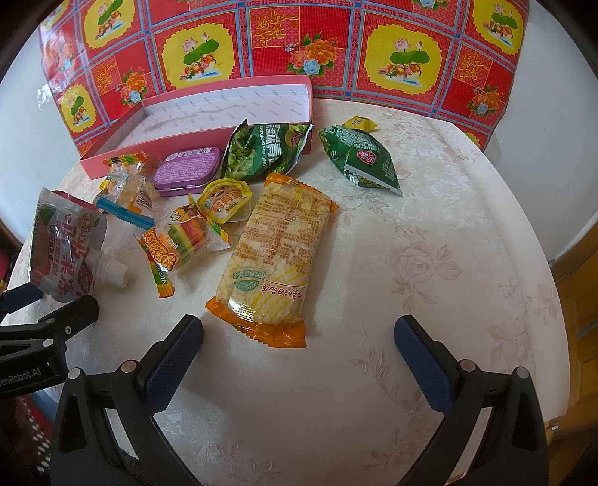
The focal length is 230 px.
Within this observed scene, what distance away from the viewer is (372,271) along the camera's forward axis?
0.413ft

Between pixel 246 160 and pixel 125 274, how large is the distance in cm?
11.4

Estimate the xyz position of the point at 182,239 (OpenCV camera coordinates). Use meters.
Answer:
(-0.064, -0.006, 0.115)

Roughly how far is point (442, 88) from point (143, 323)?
43.7 centimetres

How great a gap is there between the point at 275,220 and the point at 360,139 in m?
0.084

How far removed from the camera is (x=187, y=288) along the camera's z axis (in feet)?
0.389

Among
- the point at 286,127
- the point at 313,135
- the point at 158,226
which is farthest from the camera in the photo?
the point at 313,135

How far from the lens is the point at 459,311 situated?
0.109m

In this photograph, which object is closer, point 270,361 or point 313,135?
point 270,361

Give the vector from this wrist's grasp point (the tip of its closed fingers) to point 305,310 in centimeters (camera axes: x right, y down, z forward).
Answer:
(0.2, -0.6, -1.6)

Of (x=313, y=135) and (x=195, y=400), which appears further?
(x=313, y=135)

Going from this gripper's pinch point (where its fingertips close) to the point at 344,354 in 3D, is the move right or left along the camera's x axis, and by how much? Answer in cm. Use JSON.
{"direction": "right", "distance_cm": 2.0}

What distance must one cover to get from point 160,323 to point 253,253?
0.223 ft

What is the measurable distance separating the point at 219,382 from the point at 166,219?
97 mm

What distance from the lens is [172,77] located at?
0.232 m

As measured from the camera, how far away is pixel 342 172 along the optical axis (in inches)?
6.64

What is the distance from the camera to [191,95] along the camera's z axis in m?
0.261

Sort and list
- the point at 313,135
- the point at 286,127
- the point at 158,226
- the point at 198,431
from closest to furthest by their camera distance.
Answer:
the point at 198,431
the point at 158,226
the point at 286,127
the point at 313,135

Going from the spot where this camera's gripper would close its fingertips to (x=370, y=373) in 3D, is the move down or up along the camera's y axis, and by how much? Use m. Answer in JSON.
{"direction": "down", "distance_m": 0.022}

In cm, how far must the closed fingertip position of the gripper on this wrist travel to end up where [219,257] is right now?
5.8

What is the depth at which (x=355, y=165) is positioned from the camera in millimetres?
136

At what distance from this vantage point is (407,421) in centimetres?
8.0

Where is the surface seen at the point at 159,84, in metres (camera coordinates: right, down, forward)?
(-0.218, -0.259, 0.237)

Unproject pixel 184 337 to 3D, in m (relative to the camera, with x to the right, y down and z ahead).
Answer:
(-0.050, 0.037, 0.085)

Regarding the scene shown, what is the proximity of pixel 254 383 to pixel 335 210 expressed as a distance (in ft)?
0.371

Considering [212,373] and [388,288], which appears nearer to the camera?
[212,373]

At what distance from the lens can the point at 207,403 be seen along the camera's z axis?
86 mm
